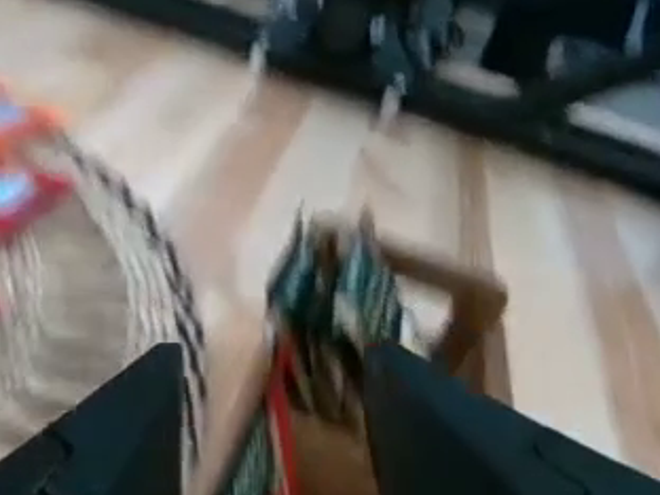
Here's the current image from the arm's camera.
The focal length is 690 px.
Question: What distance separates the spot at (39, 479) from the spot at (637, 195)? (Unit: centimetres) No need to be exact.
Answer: Roughly 57 centimetres.

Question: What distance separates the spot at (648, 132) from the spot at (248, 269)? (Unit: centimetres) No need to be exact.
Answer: Roughly 46 centimetres.

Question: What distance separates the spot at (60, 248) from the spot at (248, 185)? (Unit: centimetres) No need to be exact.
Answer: Roughly 13 centimetres.

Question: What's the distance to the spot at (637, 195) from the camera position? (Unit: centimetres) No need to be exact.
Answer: Roughly 57 centimetres.

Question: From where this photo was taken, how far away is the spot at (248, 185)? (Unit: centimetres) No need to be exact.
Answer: Roughly 38 centimetres.

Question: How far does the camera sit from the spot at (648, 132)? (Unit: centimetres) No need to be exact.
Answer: Roughly 64 centimetres.

